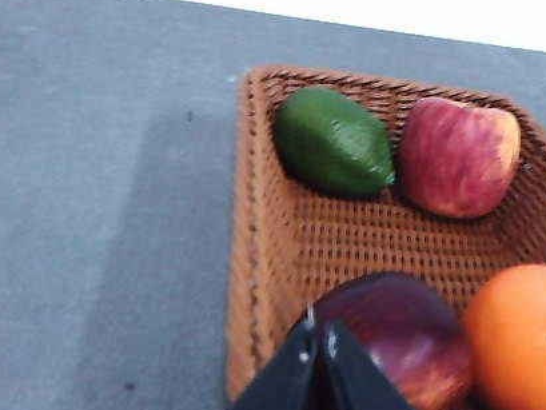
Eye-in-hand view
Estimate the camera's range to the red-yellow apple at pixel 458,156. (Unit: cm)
Maybe 33.1 centimeters.
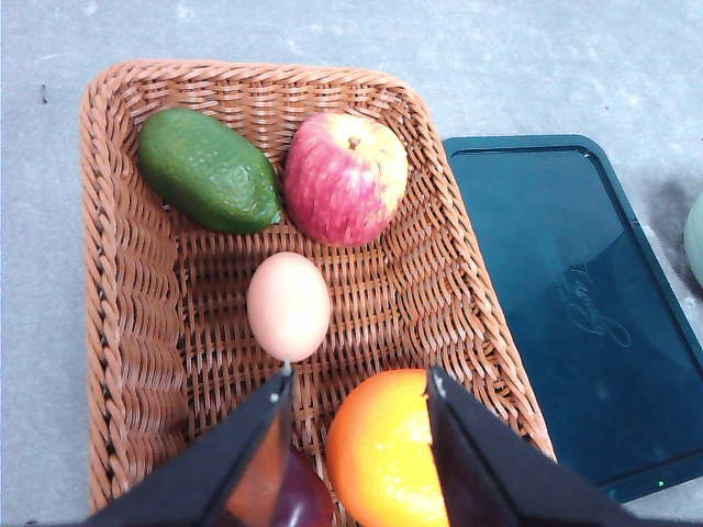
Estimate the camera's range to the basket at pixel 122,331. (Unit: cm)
Maybe 21.6 centimeters.
